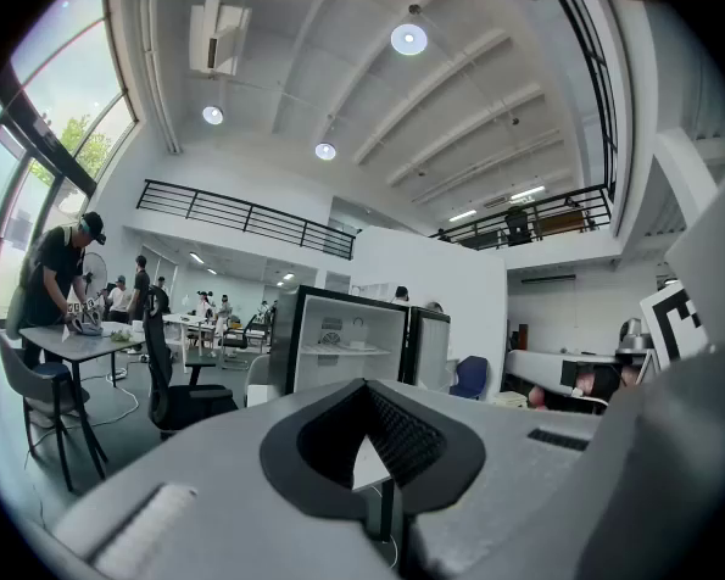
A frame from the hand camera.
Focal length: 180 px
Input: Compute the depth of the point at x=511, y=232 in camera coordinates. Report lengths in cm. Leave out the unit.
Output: 312
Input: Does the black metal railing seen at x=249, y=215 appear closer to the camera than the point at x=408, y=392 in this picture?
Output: no
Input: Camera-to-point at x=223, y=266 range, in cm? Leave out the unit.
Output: 426
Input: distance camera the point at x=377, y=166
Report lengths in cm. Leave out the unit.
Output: 515
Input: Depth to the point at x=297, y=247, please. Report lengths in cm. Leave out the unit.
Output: 435
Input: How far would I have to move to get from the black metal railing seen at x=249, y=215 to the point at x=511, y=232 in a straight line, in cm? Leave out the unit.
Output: 582
